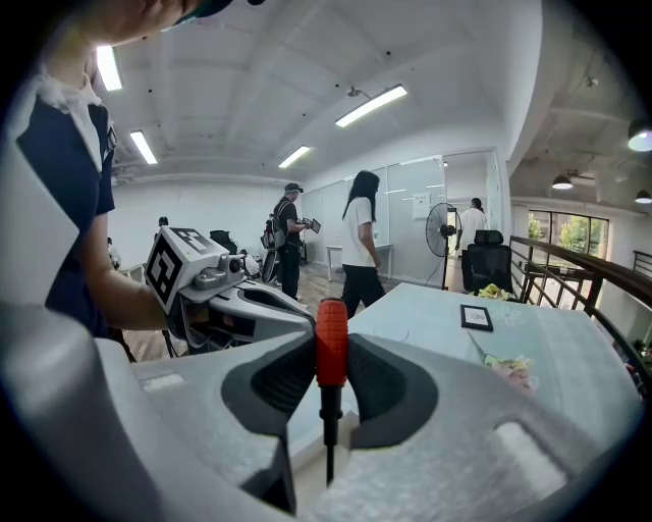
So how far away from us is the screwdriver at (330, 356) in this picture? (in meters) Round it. 0.10m or so.
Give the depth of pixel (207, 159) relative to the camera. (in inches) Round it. Roughly 127in.
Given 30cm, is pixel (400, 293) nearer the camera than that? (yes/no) no
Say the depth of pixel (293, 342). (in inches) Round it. Depth: 3in.
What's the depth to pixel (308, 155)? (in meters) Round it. That's 4.03m.
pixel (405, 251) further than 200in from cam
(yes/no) no
